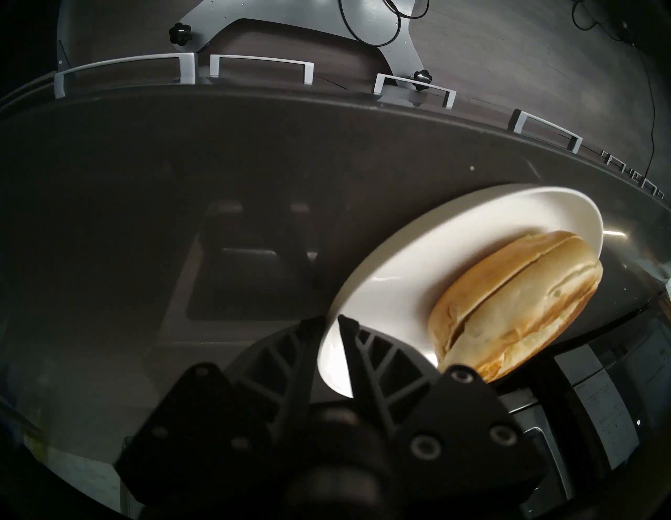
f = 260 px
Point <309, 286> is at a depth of 121 millimetres.
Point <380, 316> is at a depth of 130 millimetres.
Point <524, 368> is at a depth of 280 millimetres.
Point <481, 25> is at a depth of 706 millimetres.
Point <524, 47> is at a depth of 757 millimetres.
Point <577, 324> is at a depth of 250 millimetres.
